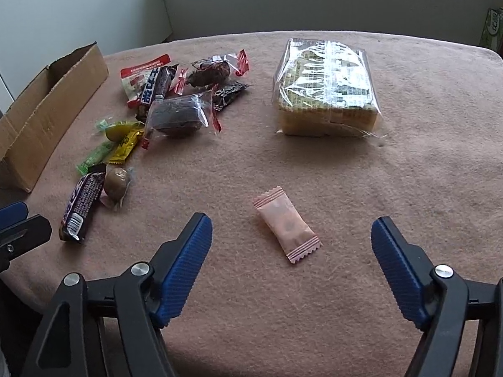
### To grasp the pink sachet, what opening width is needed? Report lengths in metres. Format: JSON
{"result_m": 0.020}

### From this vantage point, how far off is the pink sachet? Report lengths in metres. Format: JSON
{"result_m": 0.150}

